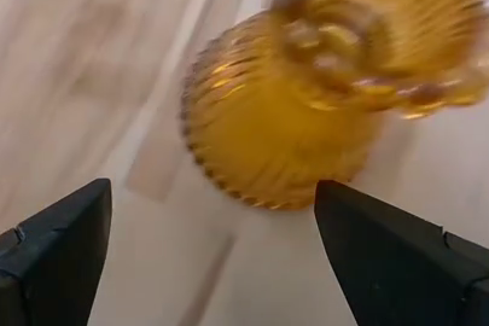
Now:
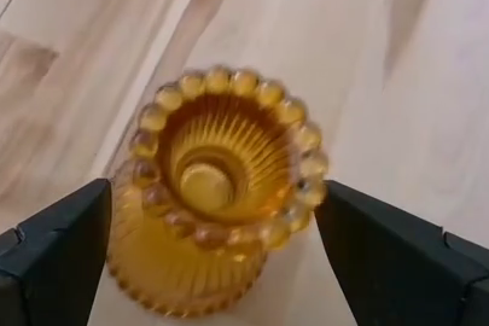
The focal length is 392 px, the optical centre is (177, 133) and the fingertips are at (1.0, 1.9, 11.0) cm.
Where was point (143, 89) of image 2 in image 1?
out of view
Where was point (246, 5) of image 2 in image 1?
out of view
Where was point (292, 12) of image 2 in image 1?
out of view
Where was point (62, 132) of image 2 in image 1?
[136, 9]
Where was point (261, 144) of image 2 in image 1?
out of view
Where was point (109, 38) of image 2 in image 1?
out of view
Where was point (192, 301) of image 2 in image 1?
[289, 191]
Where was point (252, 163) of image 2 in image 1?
[408, 12]
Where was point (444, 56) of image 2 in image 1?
out of view
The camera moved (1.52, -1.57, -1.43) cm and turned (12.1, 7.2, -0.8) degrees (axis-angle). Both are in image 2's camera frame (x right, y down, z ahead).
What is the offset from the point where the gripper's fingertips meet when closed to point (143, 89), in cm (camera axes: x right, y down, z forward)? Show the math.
Match in image 1: out of view, so can't triangulate
Depth by eye ≈ 18.8 cm
Right of the camera = (x - centre x) * depth / focal length = (143 - 177) * 18.8 / 392 = -1.6 cm
Down from the camera = (y - centre y) * depth / focal length = (89 - 133) * 18.8 / 392 = -2.1 cm
From the fingertips = (right, down, depth) - fingertips = (-1.6, -2.1, 18.8) - (1.0, 1.9, 11.0) = (-2.6, -4.0, 7.8) cm
Between the fingers? no
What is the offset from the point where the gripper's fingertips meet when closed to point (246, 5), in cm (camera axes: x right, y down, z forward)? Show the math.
Match in image 1: out of view, so can't triangulate
Depth by eye ≈ 21.0 cm
Right of the camera = (x - centre x) * depth / focal length = (246 - 177) * 21.0 / 392 = 3.7 cm
Down from the camera = (y - centre y) * depth / focal length = (5 - 133) * 21.0 / 392 = -6.9 cm
From the fingertips = (right, down, depth) - fingertips = (3.7, -6.9, 21.0) - (1.0, 1.9, 11.0) = (2.7, -8.8, 10.0) cm
Between the fingers? no
